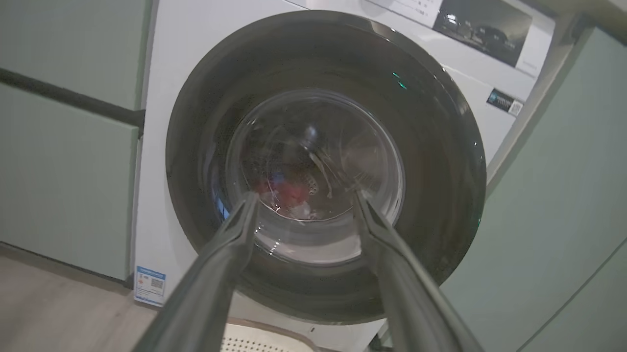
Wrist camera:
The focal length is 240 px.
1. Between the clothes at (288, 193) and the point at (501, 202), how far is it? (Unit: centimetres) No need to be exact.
41
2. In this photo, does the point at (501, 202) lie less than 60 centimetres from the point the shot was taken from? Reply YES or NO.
YES
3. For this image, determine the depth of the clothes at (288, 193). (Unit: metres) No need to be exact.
0.48
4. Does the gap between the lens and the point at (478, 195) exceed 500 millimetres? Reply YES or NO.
NO
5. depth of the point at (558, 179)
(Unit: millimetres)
443
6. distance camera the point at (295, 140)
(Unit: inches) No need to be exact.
17
